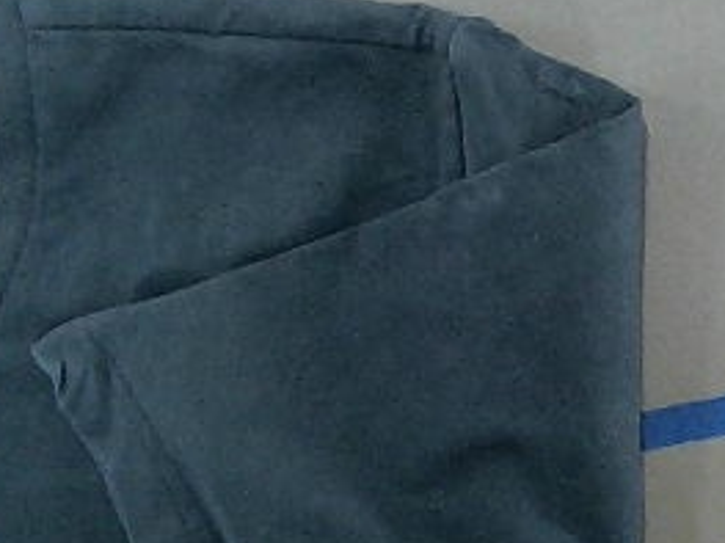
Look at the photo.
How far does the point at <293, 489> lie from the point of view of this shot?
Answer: Approx. 327 millimeters
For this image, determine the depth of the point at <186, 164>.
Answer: Approx. 339 millimeters
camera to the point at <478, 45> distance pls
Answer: Approx. 301 millimeters
